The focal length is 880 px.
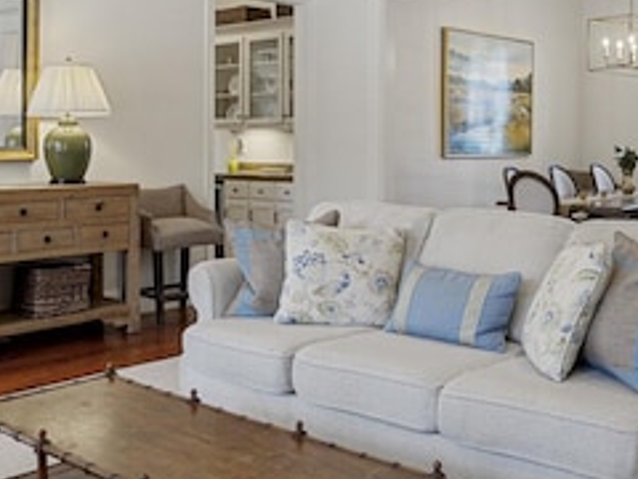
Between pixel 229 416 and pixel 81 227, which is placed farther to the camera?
pixel 81 227

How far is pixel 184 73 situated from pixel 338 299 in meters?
3.13

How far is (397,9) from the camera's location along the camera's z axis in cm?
685

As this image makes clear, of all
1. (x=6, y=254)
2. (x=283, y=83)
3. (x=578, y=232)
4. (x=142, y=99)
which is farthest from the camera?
(x=283, y=83)

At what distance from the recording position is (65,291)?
518 cm

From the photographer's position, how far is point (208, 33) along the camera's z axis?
6082 millimetres

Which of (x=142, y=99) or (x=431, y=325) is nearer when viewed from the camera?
(x=431, y=325)

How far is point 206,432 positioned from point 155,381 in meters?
1.98

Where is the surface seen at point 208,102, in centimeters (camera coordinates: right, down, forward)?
(-72, -93, 610)

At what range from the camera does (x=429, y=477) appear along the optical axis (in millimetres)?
1998

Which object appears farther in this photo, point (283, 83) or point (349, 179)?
point (283, 83)

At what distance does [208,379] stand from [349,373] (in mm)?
786

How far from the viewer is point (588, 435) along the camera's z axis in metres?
2.25

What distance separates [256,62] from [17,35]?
3.60 meters

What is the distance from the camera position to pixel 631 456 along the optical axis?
2.19 meters

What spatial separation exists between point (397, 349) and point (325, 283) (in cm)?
51

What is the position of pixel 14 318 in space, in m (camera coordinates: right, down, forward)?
(-1.62, 0.41, 5.11)

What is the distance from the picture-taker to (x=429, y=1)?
283 inches

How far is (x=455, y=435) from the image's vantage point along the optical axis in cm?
257

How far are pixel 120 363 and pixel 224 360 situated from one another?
1.59 meters

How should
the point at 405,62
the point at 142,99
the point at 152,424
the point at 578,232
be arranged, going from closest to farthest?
the point at 152,424 < the point at 578,232 < the point at 142,99 < the point at 405,62

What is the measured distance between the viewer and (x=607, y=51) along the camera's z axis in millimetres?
8372

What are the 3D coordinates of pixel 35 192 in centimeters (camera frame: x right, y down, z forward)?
(-147, -26, 492)
